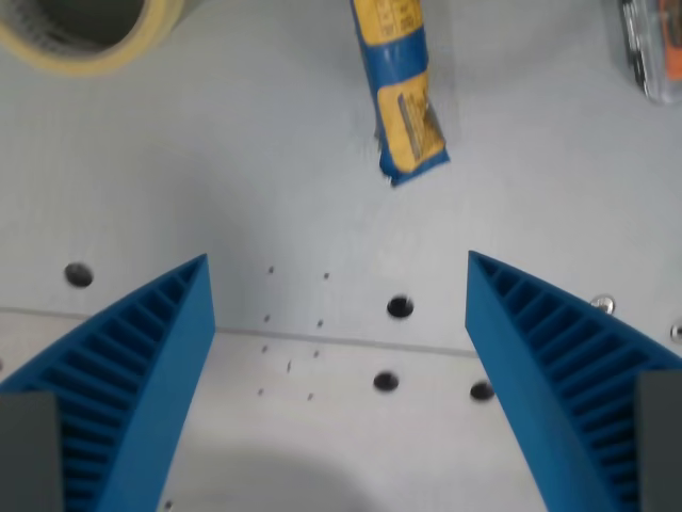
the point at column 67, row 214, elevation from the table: 0.0 centimeters.
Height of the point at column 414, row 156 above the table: 2.9 centimeters.
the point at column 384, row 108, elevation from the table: 2.8 centimeters.
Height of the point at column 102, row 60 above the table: 5.2 centimeters.
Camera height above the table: 37.9 centimeters.
